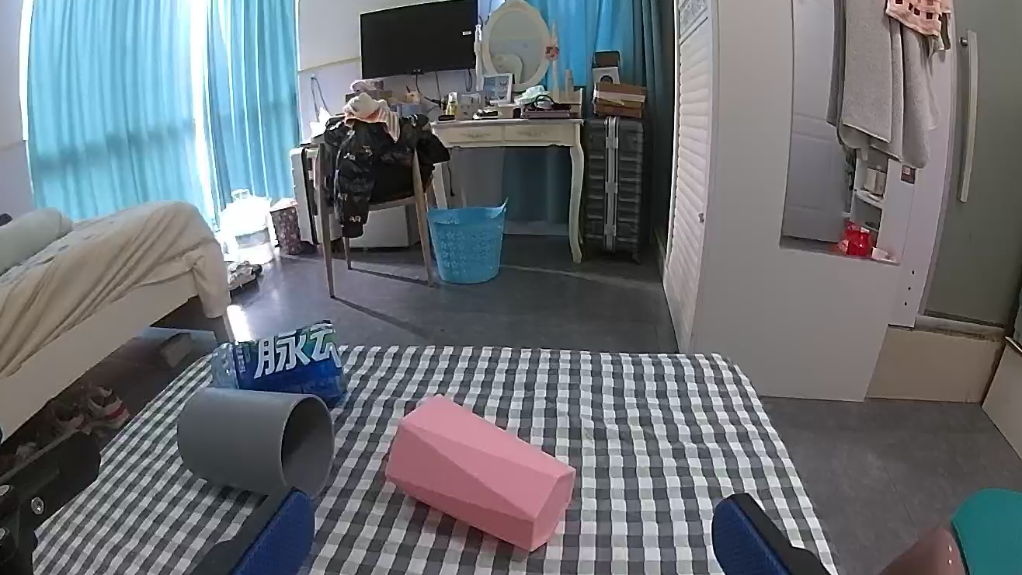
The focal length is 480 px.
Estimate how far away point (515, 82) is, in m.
2.272
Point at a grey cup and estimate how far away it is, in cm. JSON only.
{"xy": [256, 447], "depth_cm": 25.6}
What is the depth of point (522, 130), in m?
2.063
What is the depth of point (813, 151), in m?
0.921
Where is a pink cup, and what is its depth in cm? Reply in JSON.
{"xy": [481, 482], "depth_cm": 24.6}
